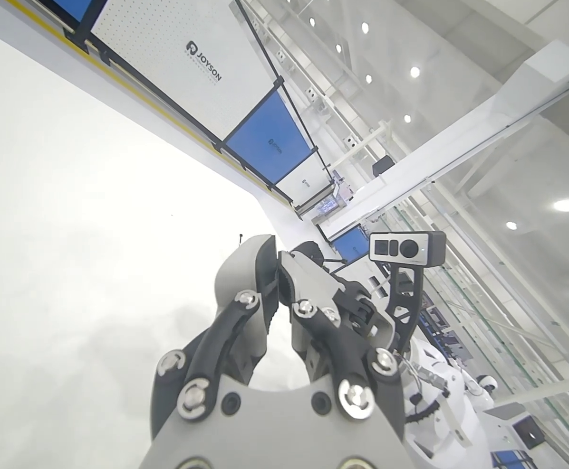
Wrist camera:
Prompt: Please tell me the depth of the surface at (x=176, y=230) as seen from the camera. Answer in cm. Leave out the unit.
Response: 32.6

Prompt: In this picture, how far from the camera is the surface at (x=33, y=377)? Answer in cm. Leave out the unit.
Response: 11.8

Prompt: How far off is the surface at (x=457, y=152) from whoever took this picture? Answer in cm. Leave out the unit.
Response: 249.7

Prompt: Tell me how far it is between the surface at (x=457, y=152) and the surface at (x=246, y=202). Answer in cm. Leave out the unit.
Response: 283.3

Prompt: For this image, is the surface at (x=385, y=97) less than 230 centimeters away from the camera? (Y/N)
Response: N

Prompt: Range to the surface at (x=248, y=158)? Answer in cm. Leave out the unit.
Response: 278.5

